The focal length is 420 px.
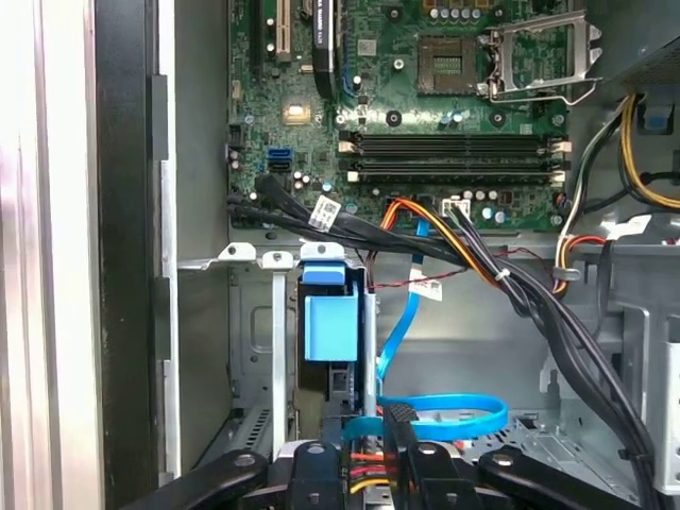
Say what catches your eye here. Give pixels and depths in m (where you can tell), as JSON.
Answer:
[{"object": "case floor", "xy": [446, 409]}, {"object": "small blue latch", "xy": [323, 319], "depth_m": 0.170}]

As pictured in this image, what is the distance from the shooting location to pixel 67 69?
32.9cm

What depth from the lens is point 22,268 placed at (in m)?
0.336

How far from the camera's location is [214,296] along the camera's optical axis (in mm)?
289

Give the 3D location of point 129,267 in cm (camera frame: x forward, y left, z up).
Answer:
(15.4, 7.6, -0.3)

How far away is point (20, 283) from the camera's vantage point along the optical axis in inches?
13.24

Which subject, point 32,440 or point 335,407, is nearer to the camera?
point 335,407

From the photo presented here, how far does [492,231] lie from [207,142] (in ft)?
0.685

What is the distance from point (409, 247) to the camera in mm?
252

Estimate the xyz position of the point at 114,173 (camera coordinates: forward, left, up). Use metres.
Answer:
(0.153, 0.082, 0.031)

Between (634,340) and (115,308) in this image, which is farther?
(634,340)

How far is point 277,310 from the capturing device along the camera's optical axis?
17.3 cm

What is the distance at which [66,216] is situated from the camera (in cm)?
33.3

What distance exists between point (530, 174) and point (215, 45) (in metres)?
0.224

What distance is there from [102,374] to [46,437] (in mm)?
260

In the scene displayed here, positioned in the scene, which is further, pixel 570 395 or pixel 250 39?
pixel 250 39

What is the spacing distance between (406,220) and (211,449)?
0.628 ft

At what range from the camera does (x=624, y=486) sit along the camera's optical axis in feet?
0.788
